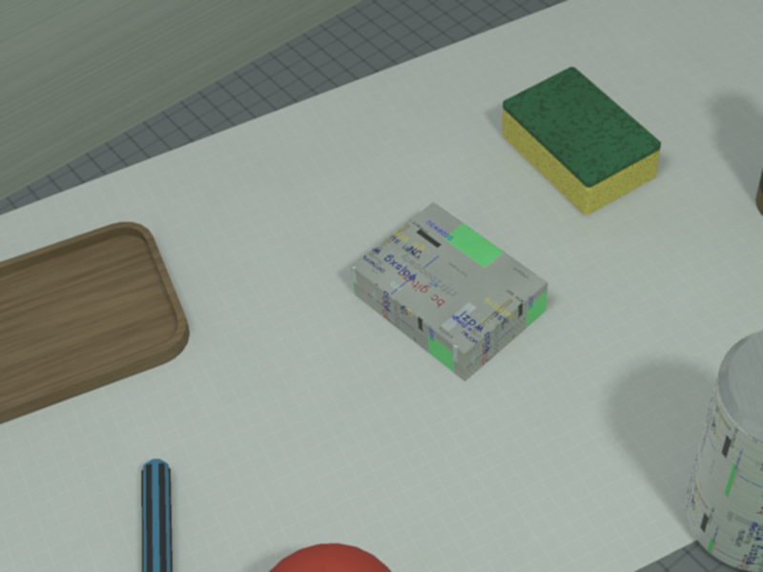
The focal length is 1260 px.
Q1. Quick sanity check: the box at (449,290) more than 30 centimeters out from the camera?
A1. Yes

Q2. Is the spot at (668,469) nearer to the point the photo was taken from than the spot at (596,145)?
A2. Yes

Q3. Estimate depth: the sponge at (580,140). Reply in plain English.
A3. Estimated at 77.4 centimeters.

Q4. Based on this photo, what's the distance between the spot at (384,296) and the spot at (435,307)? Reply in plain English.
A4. It comes to 3.2 centimeters.

